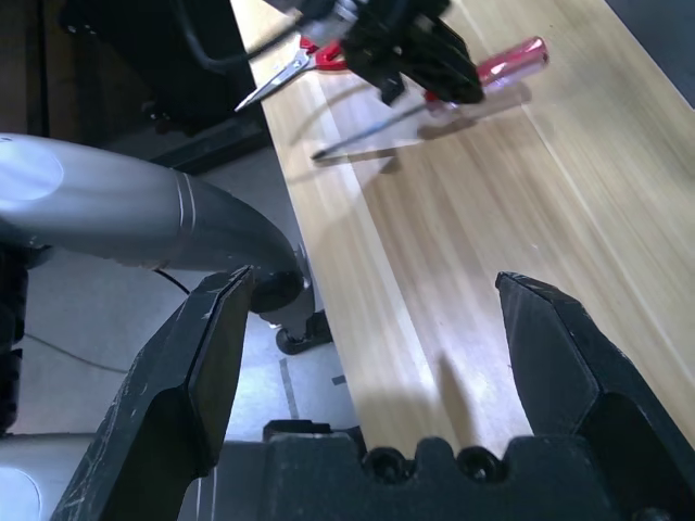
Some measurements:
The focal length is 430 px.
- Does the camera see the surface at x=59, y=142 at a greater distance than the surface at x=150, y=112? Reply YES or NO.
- NO
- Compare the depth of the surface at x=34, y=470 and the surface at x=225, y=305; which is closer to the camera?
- The surface at x=225, y=305
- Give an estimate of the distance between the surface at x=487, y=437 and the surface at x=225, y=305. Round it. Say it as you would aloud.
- Twenty-one centimetres
